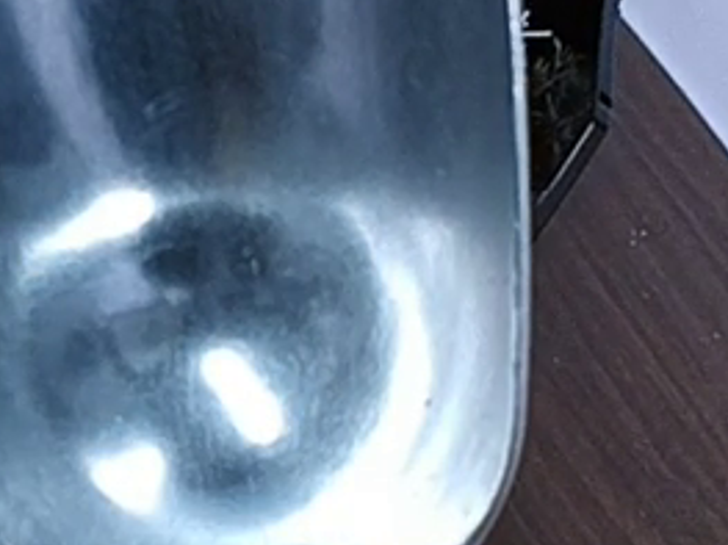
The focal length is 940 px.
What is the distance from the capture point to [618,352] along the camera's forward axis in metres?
0.45

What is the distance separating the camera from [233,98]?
100 mm

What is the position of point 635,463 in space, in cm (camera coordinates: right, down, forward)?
(12.8, 8.7, 42.2)

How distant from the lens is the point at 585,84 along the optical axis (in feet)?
1.38

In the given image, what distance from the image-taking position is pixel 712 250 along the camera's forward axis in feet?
1.75

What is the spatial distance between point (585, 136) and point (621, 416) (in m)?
0.13

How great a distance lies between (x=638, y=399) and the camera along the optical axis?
1.447 feet

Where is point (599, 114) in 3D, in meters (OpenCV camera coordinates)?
(0.102, -0.067, 0.395)

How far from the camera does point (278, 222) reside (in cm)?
10.2

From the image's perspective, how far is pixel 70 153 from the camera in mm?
108

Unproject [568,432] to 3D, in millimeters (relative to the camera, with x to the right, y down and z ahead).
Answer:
(92, 70, 410)

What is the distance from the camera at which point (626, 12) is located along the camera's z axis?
2.061ft

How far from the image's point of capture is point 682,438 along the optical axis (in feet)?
1.46

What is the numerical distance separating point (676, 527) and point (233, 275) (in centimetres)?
37.4
